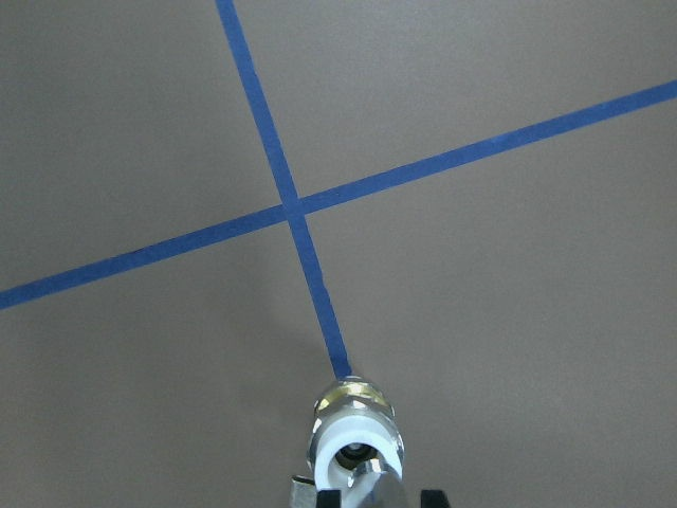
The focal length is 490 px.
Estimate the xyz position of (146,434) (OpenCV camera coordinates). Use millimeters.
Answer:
(-111, 105, 280)

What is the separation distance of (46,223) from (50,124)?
59 mm

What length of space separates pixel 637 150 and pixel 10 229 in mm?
373

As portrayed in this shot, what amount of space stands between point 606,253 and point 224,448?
250mm

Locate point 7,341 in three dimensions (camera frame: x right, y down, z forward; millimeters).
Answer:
(-192, 52, 282)

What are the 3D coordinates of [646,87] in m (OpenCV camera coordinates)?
(0.185, -0.099, 0.291)

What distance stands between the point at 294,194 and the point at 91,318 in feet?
0.45

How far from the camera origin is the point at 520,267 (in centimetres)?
28.6

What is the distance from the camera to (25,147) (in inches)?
11.29

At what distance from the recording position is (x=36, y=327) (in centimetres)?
28.3

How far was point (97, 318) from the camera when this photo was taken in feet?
0.93

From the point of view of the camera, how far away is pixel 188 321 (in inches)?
11.14

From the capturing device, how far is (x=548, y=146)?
28.9cm

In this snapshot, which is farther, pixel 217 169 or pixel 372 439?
pixel 217 169

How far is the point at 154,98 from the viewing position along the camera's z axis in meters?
0.29

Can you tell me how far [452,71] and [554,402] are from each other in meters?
0.20

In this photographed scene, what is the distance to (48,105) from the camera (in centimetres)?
28.8

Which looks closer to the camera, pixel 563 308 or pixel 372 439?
pixel 372 439

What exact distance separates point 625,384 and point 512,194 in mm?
129

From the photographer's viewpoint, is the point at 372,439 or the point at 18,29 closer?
the point at 372,439

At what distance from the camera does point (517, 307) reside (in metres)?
0.28
